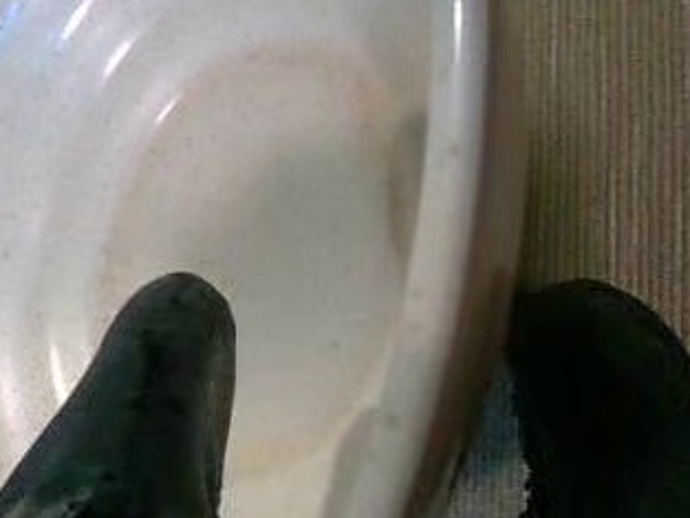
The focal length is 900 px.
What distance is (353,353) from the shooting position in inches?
4.93

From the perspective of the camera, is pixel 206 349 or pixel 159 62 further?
pixel 159 62

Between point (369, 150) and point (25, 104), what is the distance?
8.3 cm

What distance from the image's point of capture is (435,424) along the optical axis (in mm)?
65

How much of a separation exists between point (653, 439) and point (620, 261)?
1.82 inches

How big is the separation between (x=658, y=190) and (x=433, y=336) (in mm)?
60

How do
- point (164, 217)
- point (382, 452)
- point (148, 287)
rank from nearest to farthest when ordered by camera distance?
point (382, 452), point (148, 287), point (164, 217)

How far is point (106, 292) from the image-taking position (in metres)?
0.168

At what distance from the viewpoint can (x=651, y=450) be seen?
0.071m

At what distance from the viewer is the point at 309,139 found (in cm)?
13.7

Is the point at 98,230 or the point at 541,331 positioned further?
the point at 98,230

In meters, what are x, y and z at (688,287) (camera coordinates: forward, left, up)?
(0.108, -0.040, -0.003)

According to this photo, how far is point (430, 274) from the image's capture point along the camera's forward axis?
0.218 ft

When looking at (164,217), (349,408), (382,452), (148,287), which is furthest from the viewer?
(164,217)

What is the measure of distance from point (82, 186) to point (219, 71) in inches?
1.56

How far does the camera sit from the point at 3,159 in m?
0.177

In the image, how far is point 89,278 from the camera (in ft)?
0.563

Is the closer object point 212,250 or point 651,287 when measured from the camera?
point 651,287

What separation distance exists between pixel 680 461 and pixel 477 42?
1.38 inches

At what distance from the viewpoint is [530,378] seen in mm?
80

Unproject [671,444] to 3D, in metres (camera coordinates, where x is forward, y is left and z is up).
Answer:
(0.071, -0.025, -0.014)

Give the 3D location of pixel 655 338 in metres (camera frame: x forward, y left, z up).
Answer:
(0.078, -0.026, -0.007)
